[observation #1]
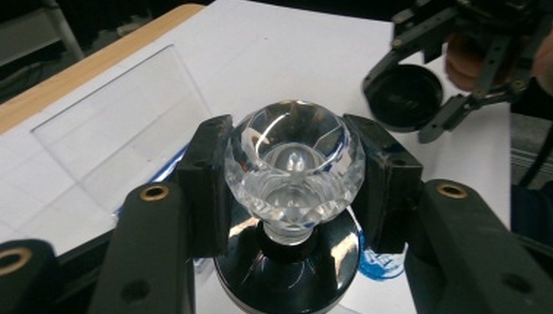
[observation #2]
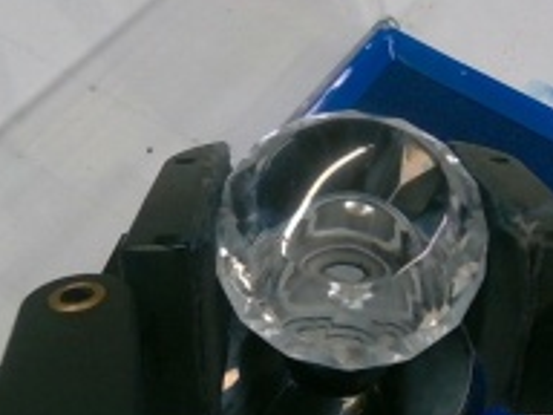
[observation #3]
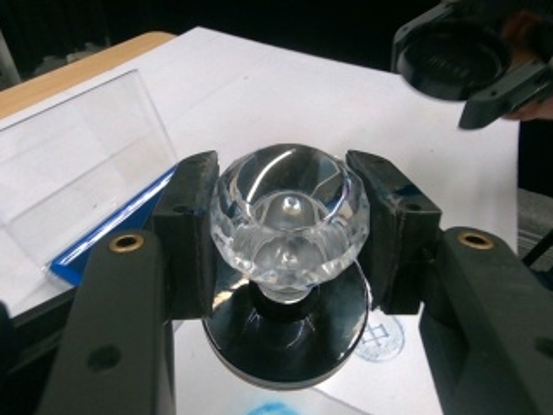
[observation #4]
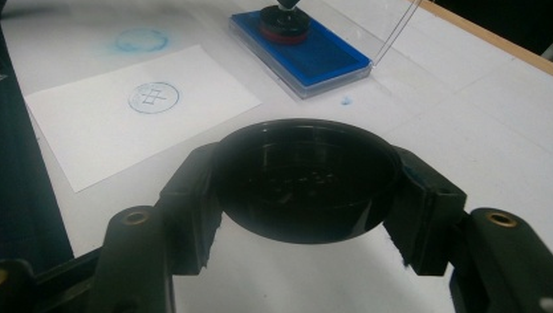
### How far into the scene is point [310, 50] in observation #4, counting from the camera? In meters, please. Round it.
0.28 metres.

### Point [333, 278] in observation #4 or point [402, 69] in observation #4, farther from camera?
Point [402, 69] in observation #4.

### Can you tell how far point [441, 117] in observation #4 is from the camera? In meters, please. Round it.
0.27 metres.

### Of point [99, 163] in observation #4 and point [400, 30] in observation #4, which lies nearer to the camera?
Point [99, 163] in observation #4.

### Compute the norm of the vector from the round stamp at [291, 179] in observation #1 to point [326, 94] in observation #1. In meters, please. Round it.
0.32 metres.

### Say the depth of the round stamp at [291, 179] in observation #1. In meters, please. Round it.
0.08 metres.

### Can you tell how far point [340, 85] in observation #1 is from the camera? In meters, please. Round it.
0.40 metres.

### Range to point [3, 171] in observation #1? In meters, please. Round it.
0.31 metres.

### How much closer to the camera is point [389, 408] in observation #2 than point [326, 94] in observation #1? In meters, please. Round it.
0.29 metres.

